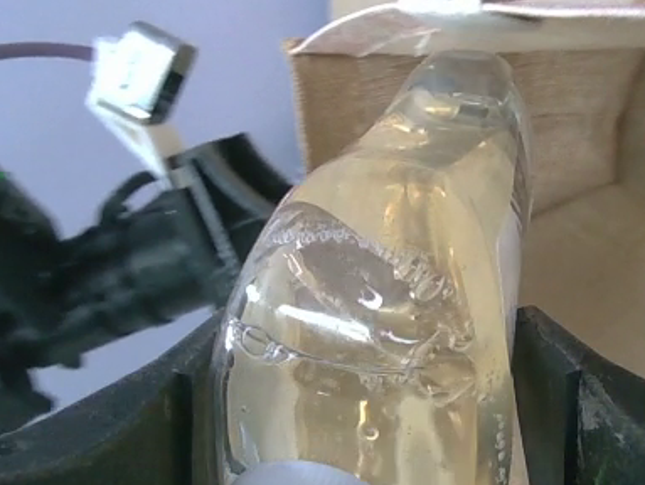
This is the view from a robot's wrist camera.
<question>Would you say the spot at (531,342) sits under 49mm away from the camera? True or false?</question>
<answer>False.</answer>
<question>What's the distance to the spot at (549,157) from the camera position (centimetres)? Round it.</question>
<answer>Looks like 38cm.</answer>
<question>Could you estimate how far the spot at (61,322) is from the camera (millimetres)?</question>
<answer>It's roughly 324mm from the lens.</answer>
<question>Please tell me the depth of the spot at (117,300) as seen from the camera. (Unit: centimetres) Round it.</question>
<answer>Somewhere near 32cm.</answer>
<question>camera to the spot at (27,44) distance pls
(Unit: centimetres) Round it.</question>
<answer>The camera is 60cm from the spot at (27,44).</answer>
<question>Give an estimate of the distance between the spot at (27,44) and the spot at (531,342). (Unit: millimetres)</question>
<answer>About 591mm apart.</answer>
